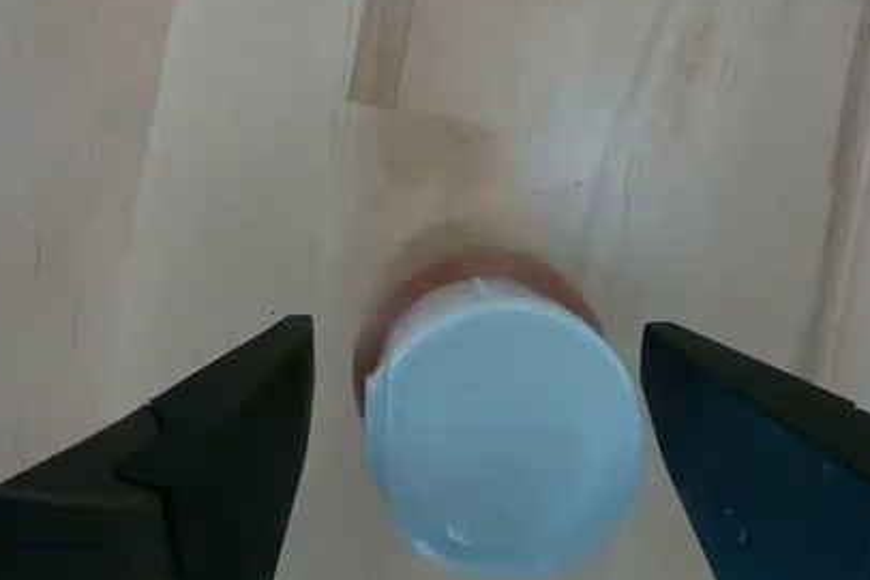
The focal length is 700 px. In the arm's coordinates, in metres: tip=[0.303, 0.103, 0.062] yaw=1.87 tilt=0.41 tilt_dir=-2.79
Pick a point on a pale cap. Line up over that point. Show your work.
Pale cap: pixel (502, 441)
Spot straight below the gripper: (481, 348)
Error right in the picture ≈ 0.000 m
Error up in the picture ≈ -0.004 m
Picture right, in the arm's axes = (cos(yaw), sin(yaw)) = (cos(1.87), sin(1.87)) = (-0.295, 0.956)
Picture up, in the arm's axes = (-sin(yaw), cos(yaw)) = (-0.956, -0.295)
Move = error right * picture right + error up * picture up = 0.000 * (-0.295, 0.956) + (-0.004) * (-0.956, -0.295) = (0.004, 0.001) m
Target = tip + move = (0.303, 0.103) + (0.004, 0.001) = (0.307, 0.104) m
Distance to move = sqrt(0.004^2 + 0.001^2) = 0.004 m
Lined up already (within 0.02 m)? 0.004 < 0.02, so yes
